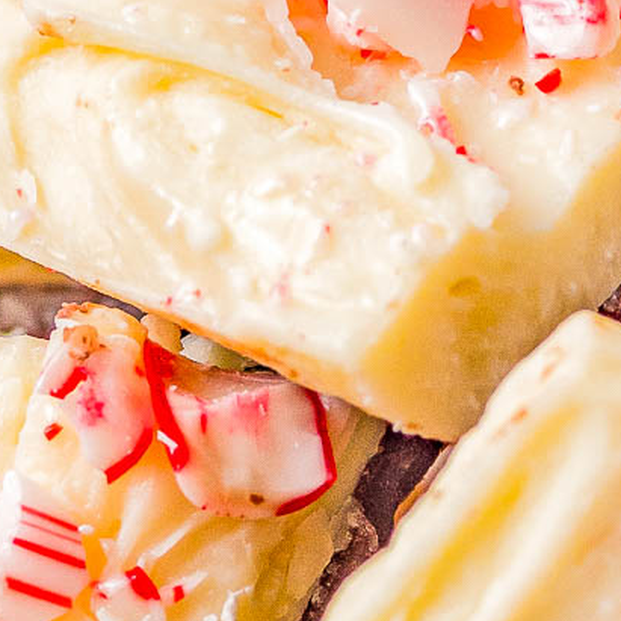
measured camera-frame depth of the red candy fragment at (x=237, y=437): 18.2 centimeters.
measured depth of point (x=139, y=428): 18.3 centimeters.
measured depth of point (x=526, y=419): 16.7 centimeters.
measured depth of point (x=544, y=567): 16.5 centimeters.
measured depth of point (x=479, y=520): 16.6 centimeters.
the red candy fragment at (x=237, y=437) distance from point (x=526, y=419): 2.0 centimeters.
